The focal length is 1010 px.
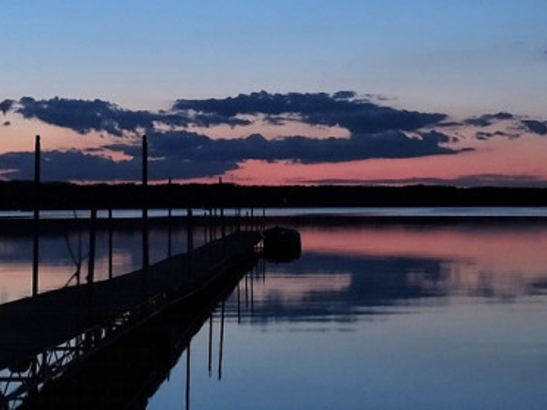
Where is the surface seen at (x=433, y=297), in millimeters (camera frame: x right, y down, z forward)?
(5391, 3132, 33830)

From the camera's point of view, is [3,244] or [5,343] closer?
[5,343]

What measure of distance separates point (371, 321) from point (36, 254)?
30.8 feet

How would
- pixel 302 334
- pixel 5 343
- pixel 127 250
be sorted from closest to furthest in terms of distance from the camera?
pixel 5 343 → pixel 302 334 → pixel 127 250

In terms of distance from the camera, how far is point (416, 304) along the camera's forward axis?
3174 centimetres

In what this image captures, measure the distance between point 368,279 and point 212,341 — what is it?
16.5 metres

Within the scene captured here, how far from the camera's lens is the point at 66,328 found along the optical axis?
16.8 metres

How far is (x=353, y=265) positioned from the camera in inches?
1996

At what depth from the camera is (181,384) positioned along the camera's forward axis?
19783mm

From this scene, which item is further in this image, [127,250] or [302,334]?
[127,250]

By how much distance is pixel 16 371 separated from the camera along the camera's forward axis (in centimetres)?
1688

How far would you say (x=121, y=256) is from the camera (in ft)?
200

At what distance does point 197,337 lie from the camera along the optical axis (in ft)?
88.0

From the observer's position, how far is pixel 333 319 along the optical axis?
28993 mm

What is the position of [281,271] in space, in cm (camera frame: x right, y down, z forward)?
(42, 337, 5129)

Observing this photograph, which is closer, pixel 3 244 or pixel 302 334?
pixel 302 334

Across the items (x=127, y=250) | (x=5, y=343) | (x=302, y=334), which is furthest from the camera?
(x=127, y=250)

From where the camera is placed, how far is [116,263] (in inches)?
2154

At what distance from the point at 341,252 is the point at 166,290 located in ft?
123

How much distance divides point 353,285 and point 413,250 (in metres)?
24.4

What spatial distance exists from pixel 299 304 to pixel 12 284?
12.6 meters

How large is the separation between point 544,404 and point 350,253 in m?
44.8

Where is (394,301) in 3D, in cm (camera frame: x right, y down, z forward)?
(395, 316, 3265)
